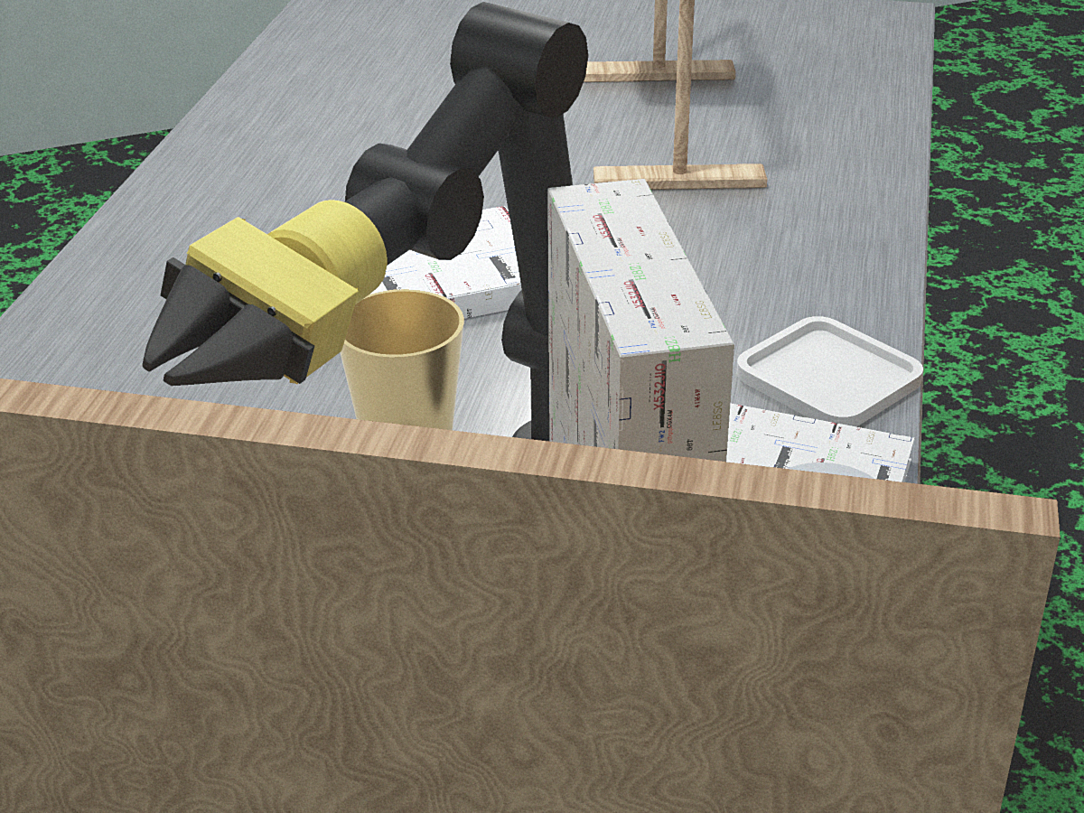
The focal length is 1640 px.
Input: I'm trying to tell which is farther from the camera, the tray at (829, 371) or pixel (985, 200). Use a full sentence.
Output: Of the tray at (829, 371) and pixel (985, 200), the one sitting further away is pixel (985, 200).
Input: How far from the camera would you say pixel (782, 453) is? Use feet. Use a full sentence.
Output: Relative to the camera, pixel (782, 453) sits at a depth of 3.8 feet.
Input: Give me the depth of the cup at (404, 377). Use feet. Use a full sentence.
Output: The estimated depth of the cup at (404, 377) from the camera is 3.6 feet.
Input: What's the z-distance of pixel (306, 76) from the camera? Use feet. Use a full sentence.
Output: Seen from the camera, pixel (306, 76) lies at a depth of 5.7 feet.
